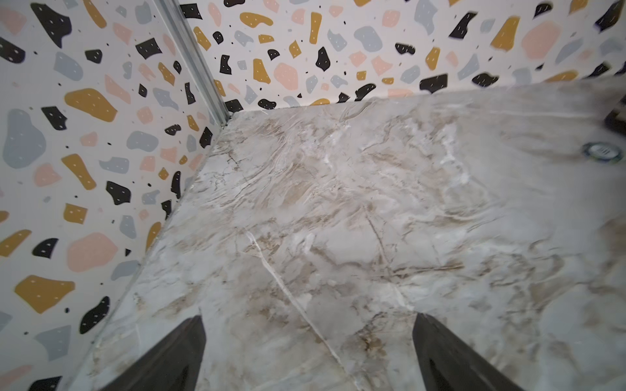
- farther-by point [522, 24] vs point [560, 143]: 2 inches
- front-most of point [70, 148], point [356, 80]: Point [70, 148]
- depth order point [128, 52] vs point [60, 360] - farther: Point [128, 52]
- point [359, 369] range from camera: 8 inches
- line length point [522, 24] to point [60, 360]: 34 inches
